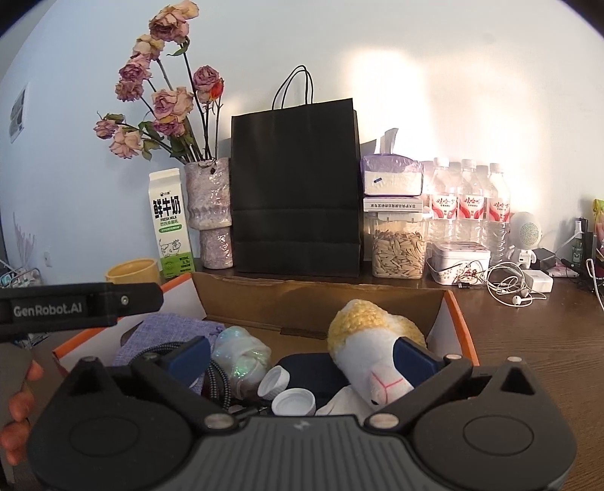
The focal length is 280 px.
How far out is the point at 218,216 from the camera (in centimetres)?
55.5

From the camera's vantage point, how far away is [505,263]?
46.5 centimetres

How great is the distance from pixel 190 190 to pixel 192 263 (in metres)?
0.16

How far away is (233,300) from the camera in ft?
1.16

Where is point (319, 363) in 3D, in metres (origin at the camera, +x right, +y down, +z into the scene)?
(0.015, 0.079, 0.234)

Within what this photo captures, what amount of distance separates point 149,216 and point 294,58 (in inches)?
23.63

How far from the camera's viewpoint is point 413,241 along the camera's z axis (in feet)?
1.51

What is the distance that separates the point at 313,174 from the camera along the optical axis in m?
0.48

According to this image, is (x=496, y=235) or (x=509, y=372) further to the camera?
(x=496, y=235)

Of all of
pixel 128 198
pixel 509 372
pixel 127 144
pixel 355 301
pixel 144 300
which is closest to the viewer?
pixel 509 372

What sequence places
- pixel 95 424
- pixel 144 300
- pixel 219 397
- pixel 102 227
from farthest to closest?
pixel 102 227, pixel 219 397, pixel 144 300, pixel 95 424

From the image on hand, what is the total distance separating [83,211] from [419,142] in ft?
3.83

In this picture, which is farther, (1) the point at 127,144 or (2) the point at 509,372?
(1) the point at 127,144

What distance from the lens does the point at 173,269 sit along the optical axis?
1.841ft

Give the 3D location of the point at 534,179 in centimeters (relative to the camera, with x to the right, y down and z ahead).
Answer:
(51.5, -20.6, 44.0)

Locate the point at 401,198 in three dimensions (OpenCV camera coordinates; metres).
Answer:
(0.158, -0.118, 0.423)

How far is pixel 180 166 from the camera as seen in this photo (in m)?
0.67

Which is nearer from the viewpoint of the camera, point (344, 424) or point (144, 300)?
point (344, 424)

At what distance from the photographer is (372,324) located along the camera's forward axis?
204 mm

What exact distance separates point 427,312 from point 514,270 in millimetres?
289

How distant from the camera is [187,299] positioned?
0.35 m

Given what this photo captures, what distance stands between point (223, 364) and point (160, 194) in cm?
44.5

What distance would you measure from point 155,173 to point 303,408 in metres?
0.56
